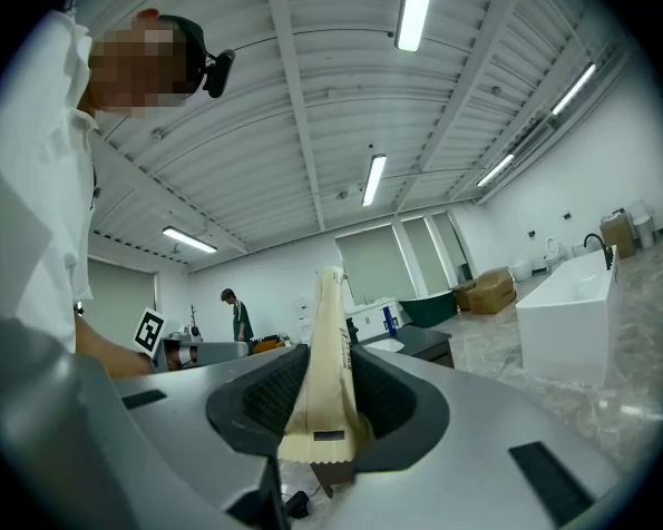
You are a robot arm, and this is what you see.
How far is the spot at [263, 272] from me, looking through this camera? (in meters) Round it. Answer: 3.9
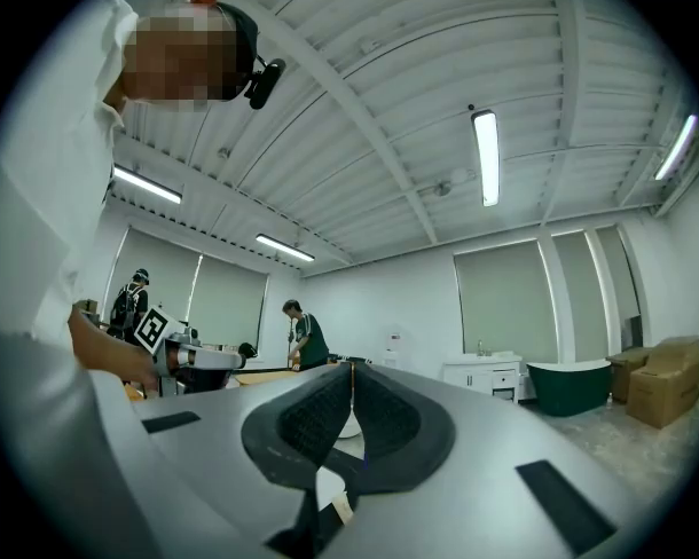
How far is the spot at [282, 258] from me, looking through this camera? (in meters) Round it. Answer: 4.4
